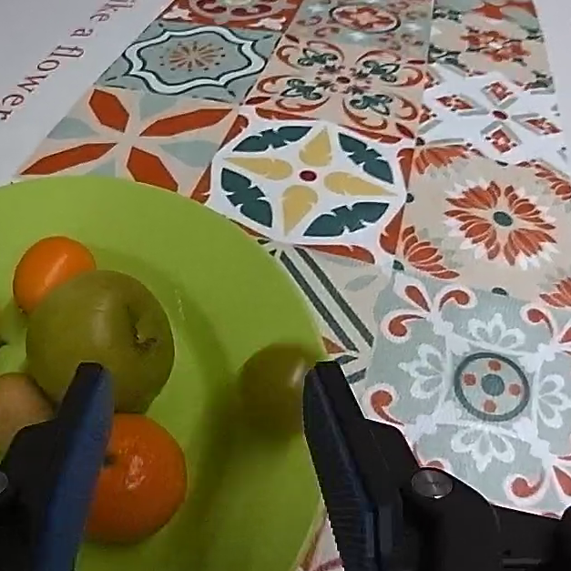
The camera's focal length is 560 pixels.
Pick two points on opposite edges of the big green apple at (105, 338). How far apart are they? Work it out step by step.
True span ≈ 5.0 cm
Edges: (26, 323), (175, 353)
Apparent span = √((175 − 26)² + (353 − 323)²) = 152 px
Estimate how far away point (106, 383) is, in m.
0.113
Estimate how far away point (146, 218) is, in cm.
23.7
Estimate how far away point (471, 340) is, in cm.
20.5
